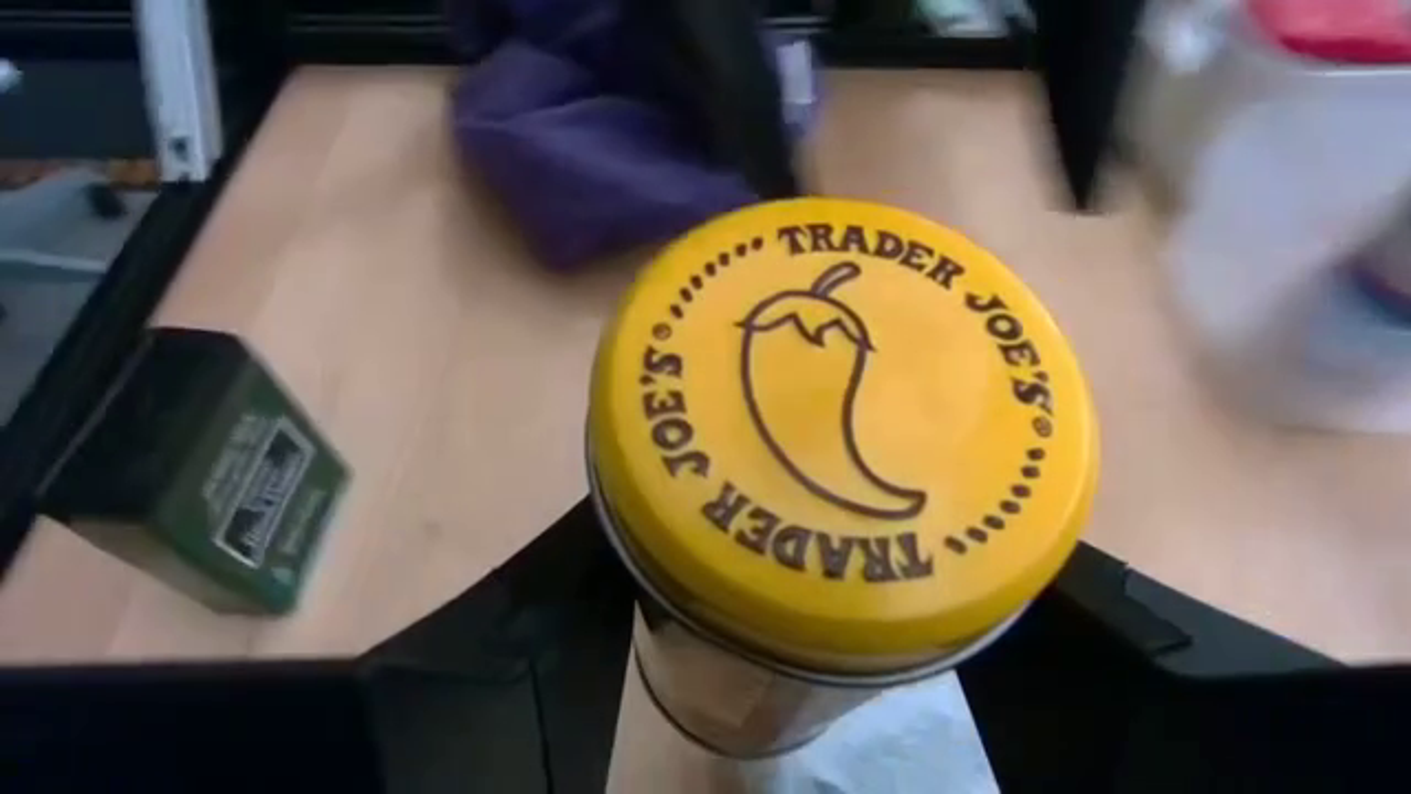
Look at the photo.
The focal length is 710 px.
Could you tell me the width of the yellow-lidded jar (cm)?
Approx. 5 cm
